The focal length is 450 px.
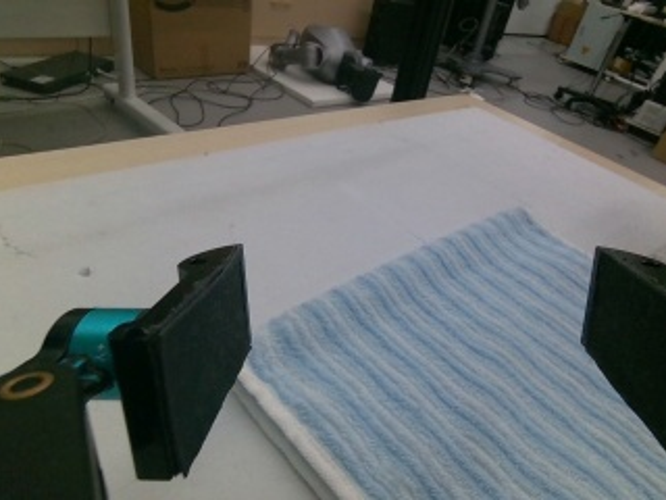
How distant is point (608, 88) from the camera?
3611 mm

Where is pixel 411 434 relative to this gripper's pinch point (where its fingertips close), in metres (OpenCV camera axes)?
(0.014, 0.072, 0.080)

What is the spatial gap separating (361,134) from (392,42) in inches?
114.67

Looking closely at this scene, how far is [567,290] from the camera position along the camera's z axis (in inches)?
11.58

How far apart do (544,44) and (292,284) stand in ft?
16.876

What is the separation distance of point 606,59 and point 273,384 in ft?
14.949

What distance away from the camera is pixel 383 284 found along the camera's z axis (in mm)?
266

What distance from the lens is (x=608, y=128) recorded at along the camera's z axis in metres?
3.018

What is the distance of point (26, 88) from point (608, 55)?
13.579ft

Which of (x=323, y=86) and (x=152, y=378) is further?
(x=323, y=86)

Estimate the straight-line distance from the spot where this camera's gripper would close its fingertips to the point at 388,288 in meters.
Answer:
0.154

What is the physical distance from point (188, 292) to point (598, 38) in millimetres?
4826

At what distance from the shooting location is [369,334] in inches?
9.33

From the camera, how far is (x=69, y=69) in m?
2.003

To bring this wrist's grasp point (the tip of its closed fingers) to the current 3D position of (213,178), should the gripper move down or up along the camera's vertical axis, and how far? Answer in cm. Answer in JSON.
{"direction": "up", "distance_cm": 5.9}

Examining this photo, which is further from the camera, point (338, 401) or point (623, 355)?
point (338, 401)

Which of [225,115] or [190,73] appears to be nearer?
[225,115]

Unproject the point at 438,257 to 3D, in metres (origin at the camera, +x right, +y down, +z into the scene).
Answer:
(0.070, 0.005, 0.293)

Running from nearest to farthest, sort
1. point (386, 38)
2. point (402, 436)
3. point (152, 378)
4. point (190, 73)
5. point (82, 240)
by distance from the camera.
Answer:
point (152, 378) < point (402, 436) < point (82, 240) < point (190, 73) < point (386, 38)

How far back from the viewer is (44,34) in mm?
1594

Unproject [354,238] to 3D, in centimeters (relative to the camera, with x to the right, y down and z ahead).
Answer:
(1.5, -0.8, 30.4)

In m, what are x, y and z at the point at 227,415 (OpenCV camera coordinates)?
(-0.043, 0.068, 0.189)

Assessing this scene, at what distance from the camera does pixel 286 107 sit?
225.8 centimetres

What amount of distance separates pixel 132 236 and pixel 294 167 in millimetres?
143

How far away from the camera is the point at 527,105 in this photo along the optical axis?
307.8cm

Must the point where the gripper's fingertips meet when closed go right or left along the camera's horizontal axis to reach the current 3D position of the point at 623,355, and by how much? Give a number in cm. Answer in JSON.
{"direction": "right", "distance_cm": 3.7}

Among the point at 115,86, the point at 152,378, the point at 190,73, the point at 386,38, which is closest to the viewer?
the point at 152,378
